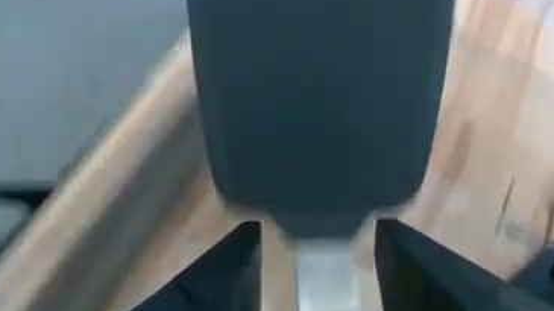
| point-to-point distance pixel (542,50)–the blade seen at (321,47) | 183 millimeters |
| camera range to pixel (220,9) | 119 millimeters |
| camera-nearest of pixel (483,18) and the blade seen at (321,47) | the blade seen at (321,47) |
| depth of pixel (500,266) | 198 millimeters |
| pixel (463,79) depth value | 239 millimeters |
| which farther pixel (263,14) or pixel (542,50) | pixel (542,50) |
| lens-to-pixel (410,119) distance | 124 millimeters |
